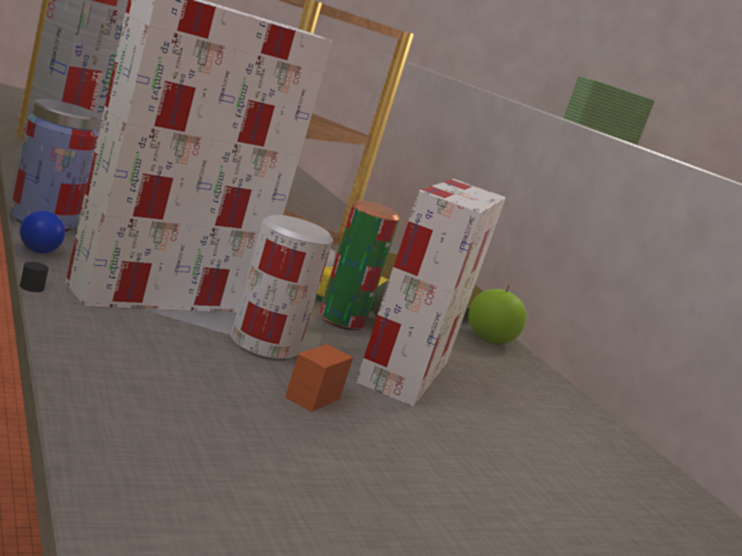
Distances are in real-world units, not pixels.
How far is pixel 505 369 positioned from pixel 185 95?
46.2 cm

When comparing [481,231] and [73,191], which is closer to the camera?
[481,231]

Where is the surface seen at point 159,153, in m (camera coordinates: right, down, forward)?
(-0.186, -0.110, 0.766)

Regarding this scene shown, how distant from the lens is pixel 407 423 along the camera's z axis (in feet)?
2.485

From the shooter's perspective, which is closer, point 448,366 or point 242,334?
point 242,334

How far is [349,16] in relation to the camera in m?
1.088

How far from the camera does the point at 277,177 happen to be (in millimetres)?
848

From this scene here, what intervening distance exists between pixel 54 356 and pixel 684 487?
57.1cm

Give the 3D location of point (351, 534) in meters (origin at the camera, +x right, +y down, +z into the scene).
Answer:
(-0.012, 0.167, 0.566)

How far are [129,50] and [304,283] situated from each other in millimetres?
250

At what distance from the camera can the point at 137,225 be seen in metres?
0.781

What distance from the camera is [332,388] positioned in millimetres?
736

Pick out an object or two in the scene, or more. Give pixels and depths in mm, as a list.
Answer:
- jar (55,161): 917 mm
- can (281,287): 771 mm

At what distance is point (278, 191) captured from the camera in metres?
0.855

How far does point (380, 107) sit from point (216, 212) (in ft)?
1.544

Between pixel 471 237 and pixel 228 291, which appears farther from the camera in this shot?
pixel 228 291

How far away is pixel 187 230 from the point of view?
81.3cm

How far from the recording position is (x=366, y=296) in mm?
928
